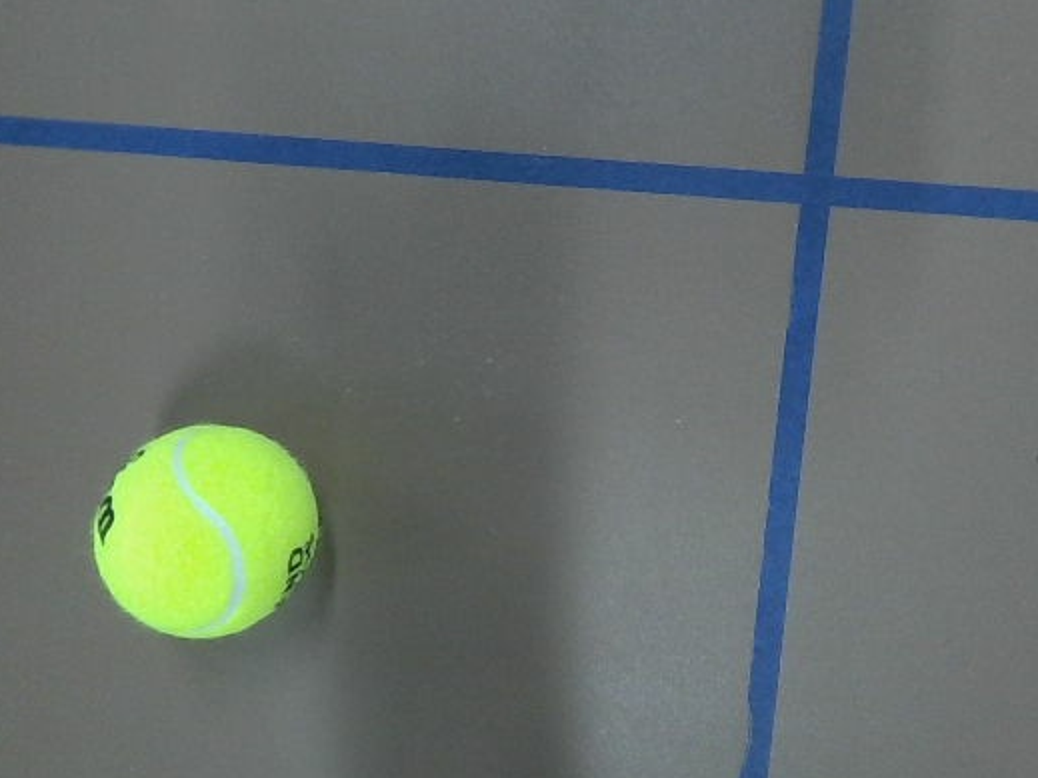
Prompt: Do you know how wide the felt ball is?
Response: 6 centimeters or so.

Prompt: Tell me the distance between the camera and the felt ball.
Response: It's roughly 28 centimeters from the lens.

